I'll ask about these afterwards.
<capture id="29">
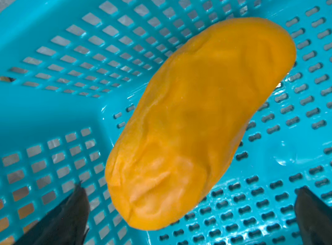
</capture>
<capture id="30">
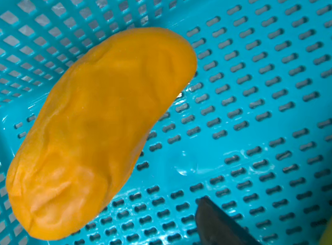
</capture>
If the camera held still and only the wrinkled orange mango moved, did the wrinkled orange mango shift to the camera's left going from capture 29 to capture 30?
yes
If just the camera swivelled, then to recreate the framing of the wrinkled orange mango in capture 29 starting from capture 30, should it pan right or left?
left
